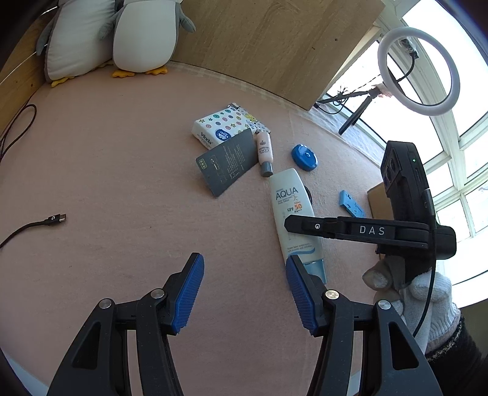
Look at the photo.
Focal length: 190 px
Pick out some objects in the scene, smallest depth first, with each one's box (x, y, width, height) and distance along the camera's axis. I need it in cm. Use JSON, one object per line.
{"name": "dark gray card", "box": [196, 129, 62, 68], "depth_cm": 20.7}
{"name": "small pink tube", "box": [256, 131, 17, 47], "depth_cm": 24.4}
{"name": "blue plastic case", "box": [291, 144, 27, 27], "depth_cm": 28.6}
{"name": "black tripod", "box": [314, 52, 104, 83], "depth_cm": 43.0}

